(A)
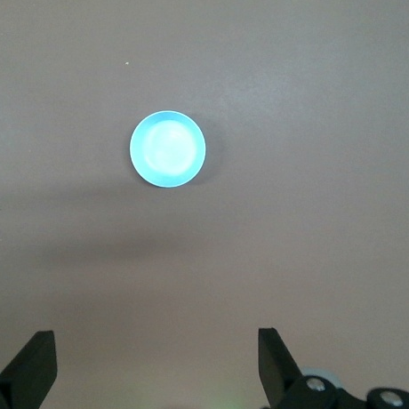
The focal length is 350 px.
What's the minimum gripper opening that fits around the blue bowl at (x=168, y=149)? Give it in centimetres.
12.5 cm

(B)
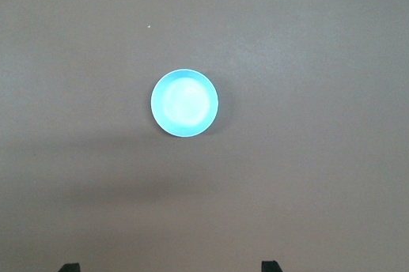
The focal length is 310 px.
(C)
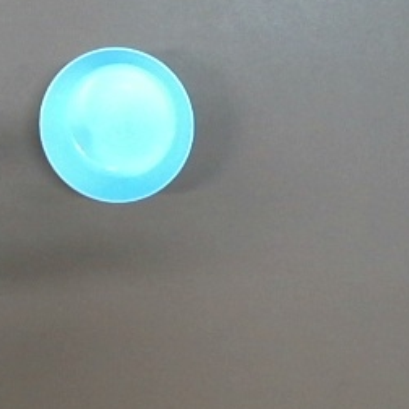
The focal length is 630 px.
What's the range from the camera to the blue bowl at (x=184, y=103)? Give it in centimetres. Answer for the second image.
58.6 cm

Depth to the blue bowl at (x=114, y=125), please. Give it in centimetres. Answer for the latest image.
52.7 cm

